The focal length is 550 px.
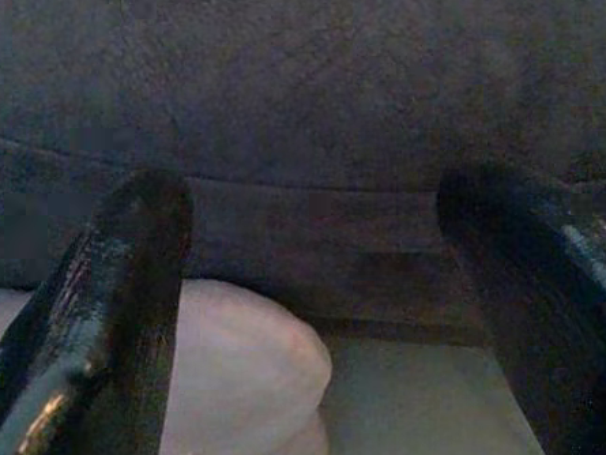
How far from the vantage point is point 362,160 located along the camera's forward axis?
239 millimetres

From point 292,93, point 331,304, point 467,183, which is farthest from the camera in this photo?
point 331,304

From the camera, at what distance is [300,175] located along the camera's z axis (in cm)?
24.3

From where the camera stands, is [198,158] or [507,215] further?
[198,158]

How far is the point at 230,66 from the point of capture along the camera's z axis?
0.235 metres

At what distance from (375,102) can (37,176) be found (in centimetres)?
16.2

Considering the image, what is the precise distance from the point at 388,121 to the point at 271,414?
167 mm

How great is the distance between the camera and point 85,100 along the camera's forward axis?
0.239 metres

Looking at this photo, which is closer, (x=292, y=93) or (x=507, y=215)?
(x=507, y=215)

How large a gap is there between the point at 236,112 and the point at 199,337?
0.121 m

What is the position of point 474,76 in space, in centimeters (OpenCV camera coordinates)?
(7.2, -6.3, 23.1)

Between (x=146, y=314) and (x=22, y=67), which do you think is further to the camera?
(x=22, y=67)

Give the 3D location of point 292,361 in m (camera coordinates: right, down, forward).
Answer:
(-0.007, 0.070, 0.293)

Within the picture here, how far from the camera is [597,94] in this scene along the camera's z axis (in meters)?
0.233

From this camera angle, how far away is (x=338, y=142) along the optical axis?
0.236m

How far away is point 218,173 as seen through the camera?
244 millimetres

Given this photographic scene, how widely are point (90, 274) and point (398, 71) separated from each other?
193 millimetres

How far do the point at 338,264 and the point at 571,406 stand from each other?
0.205 m

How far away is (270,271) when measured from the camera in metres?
0.284

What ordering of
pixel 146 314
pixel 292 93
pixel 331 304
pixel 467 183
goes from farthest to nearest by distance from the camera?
1. pixel 331 304
2. pixel 292 93
3. pixel 467 183
4. pixel 146 314

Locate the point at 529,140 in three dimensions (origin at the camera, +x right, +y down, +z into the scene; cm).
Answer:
(9.4, -3.7, 23.5)

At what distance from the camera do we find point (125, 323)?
0.061 metres

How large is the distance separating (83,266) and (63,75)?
0.207 metres
